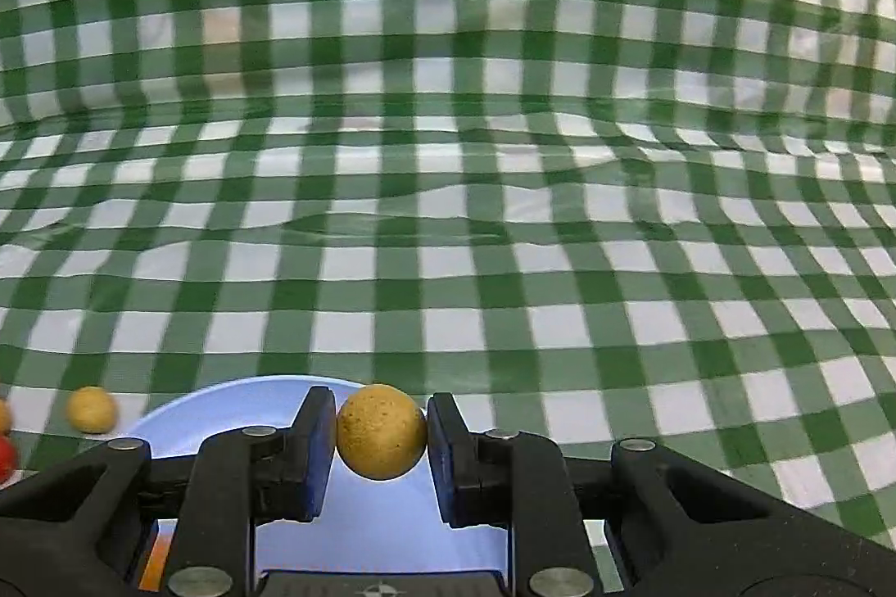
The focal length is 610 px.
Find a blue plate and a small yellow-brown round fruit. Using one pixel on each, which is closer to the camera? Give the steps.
Blue plate: pixel (376, 527), depth ≈ 25.4 cm
Small yellow-brown round fruit: pixel (380, 423), depth ≈ 13.3 cm
Depths: 13.3 < 25.4
Closer: small yellow-brown round fruit
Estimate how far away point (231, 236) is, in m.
0.41
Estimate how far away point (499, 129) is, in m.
0.51
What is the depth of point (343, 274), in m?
0.39
